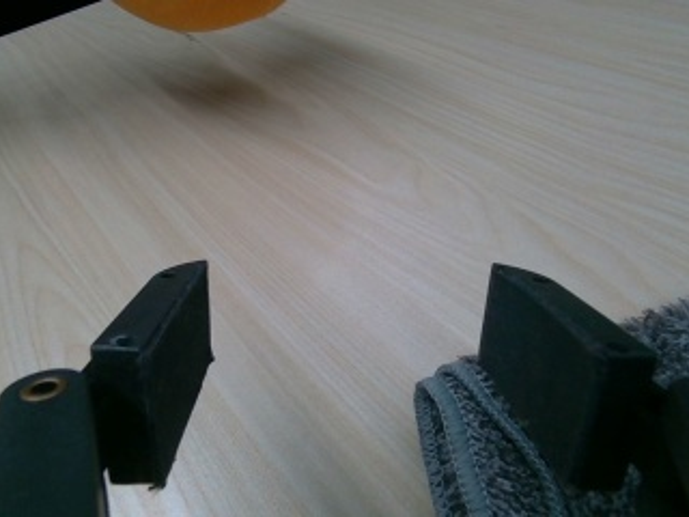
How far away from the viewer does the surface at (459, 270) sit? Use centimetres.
Maybe 19.9 centimetres.
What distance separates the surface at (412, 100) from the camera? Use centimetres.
29.4 centimetres from the camera.
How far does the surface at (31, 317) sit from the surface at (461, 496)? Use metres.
Just about 0.187 metres.
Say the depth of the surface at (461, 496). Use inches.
About 4.8 inches from the camera.
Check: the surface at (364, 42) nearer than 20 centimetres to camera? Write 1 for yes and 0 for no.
0
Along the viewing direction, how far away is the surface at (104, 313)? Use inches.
The surface at (104, 313) sits about 7.7 inches away.
